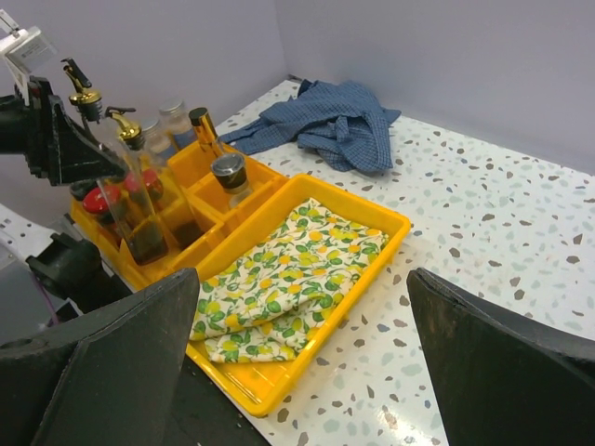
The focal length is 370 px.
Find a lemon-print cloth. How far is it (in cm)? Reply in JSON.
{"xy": [261, 310], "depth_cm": 53.1}
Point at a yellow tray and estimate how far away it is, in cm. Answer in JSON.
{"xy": [258, 385], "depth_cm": 51.4}
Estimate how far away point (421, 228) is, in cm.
65.4
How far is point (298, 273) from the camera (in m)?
0.57
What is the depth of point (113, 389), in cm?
8.6
